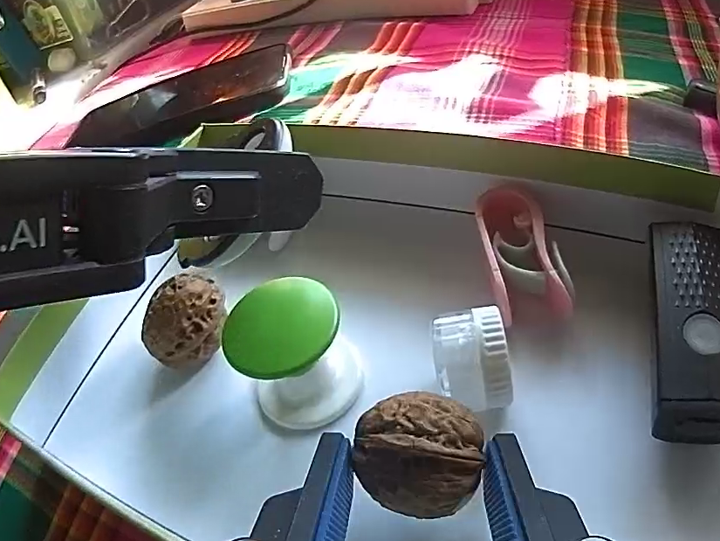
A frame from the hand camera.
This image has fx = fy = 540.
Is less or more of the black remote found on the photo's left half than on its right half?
less
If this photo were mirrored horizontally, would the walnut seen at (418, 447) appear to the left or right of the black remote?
right
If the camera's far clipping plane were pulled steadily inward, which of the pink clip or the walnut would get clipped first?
the pink clip
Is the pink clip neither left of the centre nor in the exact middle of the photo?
yes
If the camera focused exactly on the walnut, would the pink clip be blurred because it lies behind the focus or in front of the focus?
behind the focus
